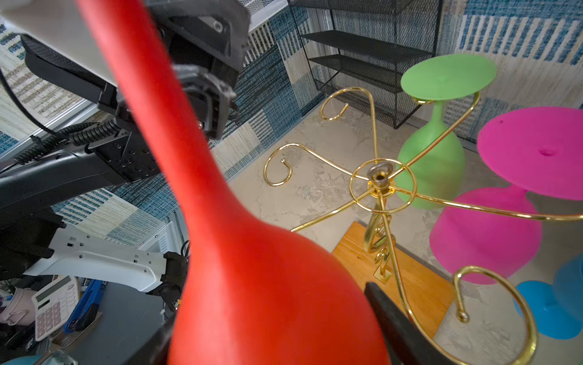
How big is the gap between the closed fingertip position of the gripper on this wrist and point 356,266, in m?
0.39

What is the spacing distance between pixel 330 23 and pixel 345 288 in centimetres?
78.9

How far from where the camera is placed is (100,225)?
0.66 m

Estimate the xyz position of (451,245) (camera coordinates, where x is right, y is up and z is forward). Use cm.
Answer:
(17.8, -6.6, 22.3)

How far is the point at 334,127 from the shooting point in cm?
71.4

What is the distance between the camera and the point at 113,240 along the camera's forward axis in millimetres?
706

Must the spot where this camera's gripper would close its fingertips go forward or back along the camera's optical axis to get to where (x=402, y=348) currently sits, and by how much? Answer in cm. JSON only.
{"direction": "back", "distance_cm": 3.5}

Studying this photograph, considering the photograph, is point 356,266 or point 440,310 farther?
point 356,266

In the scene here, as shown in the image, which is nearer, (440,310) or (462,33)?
(440,310)

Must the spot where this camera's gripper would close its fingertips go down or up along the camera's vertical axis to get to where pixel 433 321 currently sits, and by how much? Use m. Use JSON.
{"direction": "down", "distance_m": 0.175}

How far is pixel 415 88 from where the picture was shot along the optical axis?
209 mm

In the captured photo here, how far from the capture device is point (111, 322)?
23.57 inches

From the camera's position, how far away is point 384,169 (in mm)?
180

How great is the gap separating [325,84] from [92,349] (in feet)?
3.41

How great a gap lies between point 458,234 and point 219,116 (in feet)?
0.82

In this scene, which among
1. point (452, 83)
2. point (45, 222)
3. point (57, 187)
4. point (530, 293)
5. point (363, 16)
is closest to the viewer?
point (452, 83)

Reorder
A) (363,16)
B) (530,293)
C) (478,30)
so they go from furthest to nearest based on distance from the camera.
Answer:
(363,16) → (478,30) → (530,293)

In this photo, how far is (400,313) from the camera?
0.225ft

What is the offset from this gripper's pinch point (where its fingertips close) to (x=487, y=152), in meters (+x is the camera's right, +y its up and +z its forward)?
(0.144, 0.069, 0.053)

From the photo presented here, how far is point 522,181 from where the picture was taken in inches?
5.10

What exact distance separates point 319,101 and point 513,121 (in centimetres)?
79.4

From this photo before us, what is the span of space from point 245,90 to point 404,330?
732mm

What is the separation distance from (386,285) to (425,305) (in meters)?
0.07

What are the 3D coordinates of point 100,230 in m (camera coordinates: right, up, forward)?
(-0.610, -0.153, 0.667)

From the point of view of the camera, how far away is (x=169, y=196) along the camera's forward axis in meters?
0.74

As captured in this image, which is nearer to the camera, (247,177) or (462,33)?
(462,33)

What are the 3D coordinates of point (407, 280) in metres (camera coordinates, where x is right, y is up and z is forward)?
(0.228, -0.180, 0.392)
